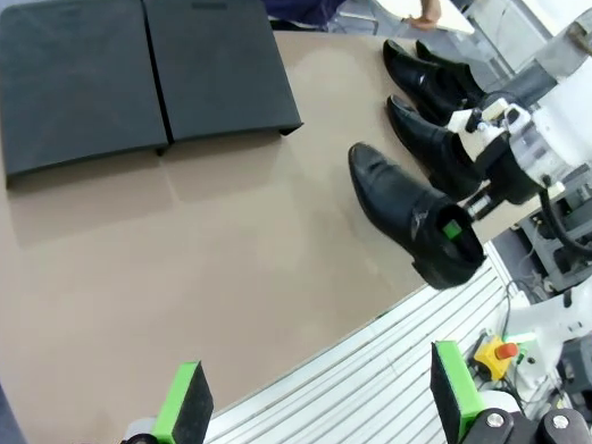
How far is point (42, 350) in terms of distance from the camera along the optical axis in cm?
38.8

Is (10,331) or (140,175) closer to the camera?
(10,331)

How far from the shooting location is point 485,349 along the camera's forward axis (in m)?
0.82

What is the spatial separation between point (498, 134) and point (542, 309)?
0.58m

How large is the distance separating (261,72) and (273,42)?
6.8 centimetres

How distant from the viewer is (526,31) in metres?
3.17

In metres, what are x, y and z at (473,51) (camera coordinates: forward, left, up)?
(3.458, -1.663, 1.646)

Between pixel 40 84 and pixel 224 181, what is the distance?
297mm

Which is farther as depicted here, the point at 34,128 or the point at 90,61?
the point at 90,61

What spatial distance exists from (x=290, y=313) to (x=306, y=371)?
0.18m

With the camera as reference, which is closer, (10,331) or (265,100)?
(10,331)

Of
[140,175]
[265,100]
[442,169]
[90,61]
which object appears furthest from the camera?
[442,169]

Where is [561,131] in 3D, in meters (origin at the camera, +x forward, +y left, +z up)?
(0.416, -0.317, 0.114)

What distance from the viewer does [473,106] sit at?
0.98 meters

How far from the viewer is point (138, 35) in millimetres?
511

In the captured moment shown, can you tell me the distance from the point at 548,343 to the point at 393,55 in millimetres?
796

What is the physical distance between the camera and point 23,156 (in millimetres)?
404

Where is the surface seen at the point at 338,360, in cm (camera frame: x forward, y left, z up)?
(70.7, -7.4, -24.8)

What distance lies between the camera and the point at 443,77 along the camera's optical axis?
3.090 feet

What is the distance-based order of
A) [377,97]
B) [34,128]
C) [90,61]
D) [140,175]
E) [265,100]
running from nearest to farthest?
1. [34,128]
2. [90,61]
3. [140,175]
4. [265,100]
5. [377,97]

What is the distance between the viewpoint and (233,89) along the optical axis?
58.1 cm

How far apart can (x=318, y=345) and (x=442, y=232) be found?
9.41 inches

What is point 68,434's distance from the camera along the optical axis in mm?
361
